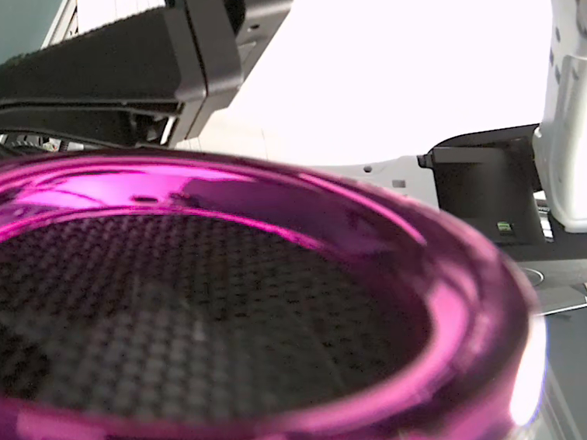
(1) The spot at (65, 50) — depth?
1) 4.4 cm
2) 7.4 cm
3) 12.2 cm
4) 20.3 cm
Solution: 3) 12.2 cm
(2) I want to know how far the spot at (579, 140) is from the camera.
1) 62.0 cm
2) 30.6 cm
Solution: 2) 30.6 cm
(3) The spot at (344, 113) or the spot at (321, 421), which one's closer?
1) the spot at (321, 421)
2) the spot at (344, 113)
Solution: 1) the spot at (321, 421)
